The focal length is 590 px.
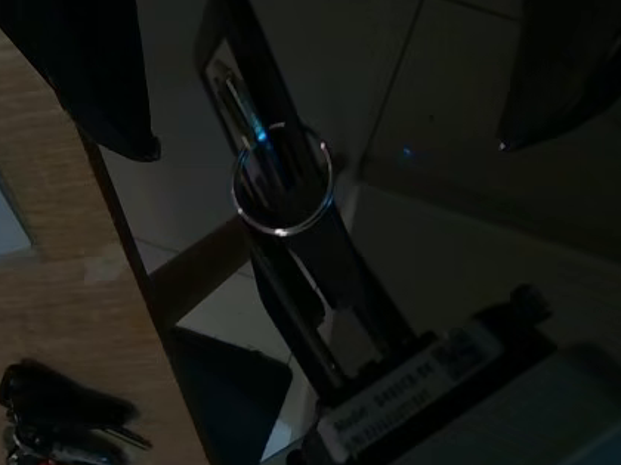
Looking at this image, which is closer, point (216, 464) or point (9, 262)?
point (9, 262)

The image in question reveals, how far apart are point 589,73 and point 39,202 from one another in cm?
20.3

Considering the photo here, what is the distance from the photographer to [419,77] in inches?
34.22

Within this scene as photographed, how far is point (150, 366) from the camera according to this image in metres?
0.265

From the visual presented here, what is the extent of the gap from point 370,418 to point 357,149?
0.833 meters

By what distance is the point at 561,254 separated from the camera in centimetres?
86.1

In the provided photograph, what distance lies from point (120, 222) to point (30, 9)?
0.172 m

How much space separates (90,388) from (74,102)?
22.8cm

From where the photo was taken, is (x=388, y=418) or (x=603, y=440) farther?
(x=388, y=418)

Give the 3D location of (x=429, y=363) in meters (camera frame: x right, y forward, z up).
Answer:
(0.024, 0.123, -0.027)

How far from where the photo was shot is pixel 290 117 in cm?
14.8

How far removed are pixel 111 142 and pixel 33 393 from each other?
221 mm

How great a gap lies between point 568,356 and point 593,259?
844mm

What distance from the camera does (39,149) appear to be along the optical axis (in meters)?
0.213

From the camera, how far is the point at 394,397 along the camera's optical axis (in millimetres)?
119

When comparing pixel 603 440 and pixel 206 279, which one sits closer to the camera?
pixel 603 440

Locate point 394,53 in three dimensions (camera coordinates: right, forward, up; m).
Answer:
(0.121, 0.859, 0.260)

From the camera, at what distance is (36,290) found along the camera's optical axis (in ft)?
0.818

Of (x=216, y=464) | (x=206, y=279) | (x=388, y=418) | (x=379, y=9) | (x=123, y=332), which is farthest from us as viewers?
(x=379, y=9)

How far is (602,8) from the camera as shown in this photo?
8.1 centimetres

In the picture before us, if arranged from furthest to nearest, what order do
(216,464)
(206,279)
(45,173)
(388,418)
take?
1. (206,279)
2. (216,464)
3. (45,173)
4. (388,418)

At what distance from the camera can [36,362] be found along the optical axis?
27.2cm

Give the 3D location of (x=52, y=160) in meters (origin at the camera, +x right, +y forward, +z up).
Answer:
(-0.097, 0.215, 0.027)
